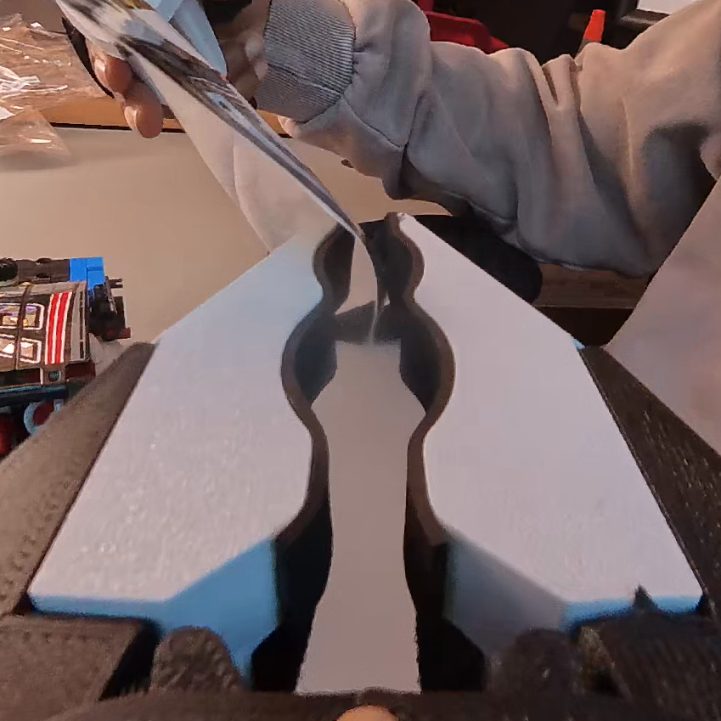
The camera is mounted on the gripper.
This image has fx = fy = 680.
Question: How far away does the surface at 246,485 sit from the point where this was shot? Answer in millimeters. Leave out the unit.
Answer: 78

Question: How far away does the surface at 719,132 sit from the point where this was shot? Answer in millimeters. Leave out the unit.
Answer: 363

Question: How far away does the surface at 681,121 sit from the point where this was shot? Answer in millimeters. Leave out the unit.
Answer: 368

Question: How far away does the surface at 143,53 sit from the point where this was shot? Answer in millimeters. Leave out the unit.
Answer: 112

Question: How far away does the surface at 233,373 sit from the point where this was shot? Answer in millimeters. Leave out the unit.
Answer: 92

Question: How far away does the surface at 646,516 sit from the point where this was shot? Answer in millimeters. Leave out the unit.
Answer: 74

